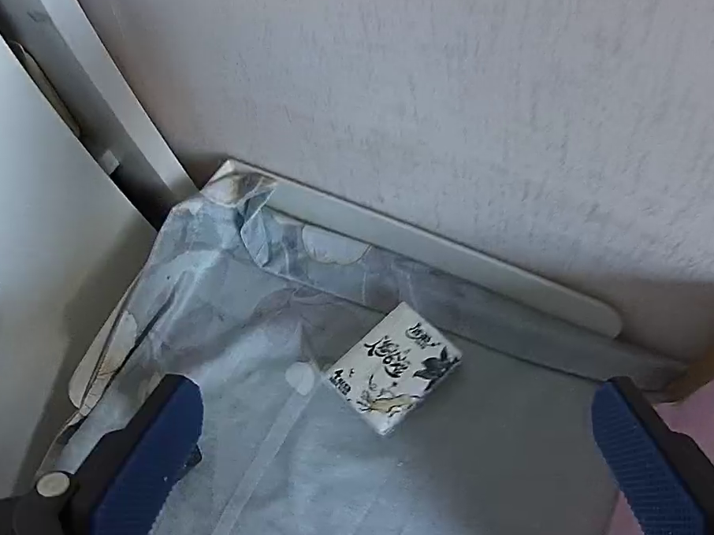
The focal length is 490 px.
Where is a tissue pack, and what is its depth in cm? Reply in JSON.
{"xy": [395, 368], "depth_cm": 25.6}
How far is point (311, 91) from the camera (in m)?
0.219
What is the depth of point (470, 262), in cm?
26.4
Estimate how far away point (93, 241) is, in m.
0.288
